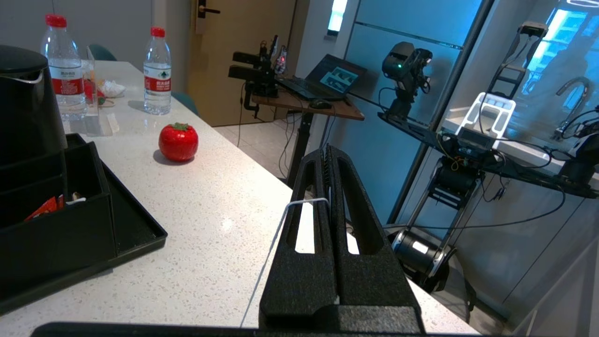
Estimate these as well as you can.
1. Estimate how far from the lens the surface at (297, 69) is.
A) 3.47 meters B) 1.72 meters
A)
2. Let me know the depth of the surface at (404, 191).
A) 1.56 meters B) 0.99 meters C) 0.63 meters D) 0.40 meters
A)
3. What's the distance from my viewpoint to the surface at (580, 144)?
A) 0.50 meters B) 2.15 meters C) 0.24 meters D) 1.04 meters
D)
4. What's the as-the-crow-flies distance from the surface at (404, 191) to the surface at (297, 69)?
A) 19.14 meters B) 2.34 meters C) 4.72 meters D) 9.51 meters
B)
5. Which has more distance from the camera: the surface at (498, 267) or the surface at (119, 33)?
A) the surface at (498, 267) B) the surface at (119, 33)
B)
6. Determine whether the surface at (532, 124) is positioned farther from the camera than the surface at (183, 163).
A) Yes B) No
A)
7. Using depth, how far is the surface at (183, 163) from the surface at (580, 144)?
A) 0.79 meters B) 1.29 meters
B)
